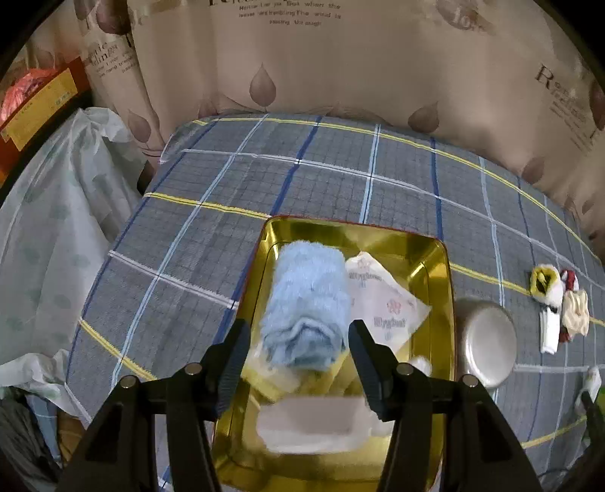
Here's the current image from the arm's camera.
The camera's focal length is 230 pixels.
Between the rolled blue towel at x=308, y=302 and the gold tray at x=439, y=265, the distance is 5.4 in.
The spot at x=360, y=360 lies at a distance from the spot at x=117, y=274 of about 12.0 in.
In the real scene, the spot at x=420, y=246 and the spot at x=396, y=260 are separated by 1.3 in, point to point.
